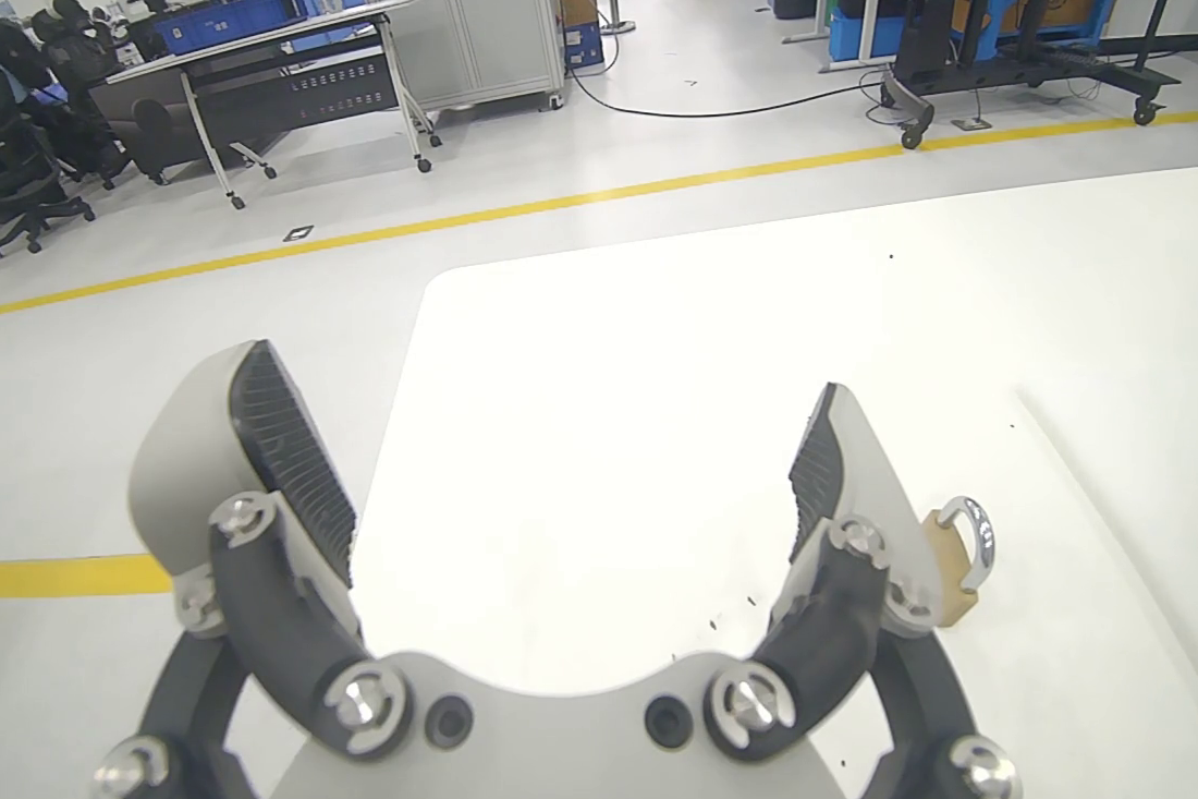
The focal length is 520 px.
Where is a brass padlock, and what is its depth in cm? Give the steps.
Position in the image: (961, 571)
Endpoints: (953, 498), (970, 608)
Apparent size = √((970 - 953)² + (608 - 498)²) = 111 px
True size ≈ 5.0 cm
Distance from the camera = focal length × true size / apparent size = 520 × 5.0 / 111 = 23.4 cm
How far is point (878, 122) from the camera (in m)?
2.242
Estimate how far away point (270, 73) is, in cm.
261.4
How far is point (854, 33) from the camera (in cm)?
285.9
